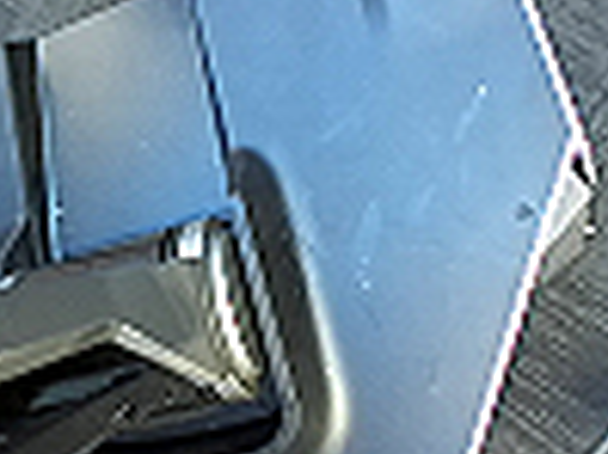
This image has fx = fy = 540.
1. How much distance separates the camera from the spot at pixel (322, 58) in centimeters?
42.9 centimeters, roughly.
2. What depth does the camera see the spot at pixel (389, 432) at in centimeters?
Looks like 37.7 centimeters.
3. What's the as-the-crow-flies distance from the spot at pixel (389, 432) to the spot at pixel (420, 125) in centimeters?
Best guess: 21.8 centimeters.
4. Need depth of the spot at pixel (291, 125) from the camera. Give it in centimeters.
I'd estimate 42.4 centimeters.
